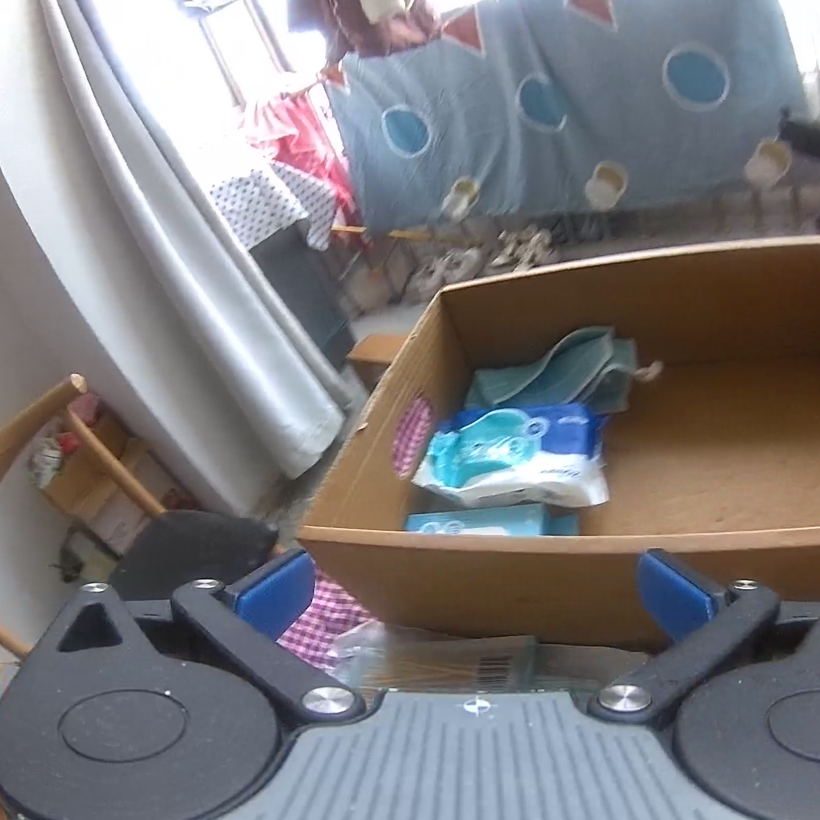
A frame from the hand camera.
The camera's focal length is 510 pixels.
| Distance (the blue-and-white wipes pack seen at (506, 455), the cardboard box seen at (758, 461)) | 18.6 centimetres |
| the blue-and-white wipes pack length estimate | 13.3 centimetres |
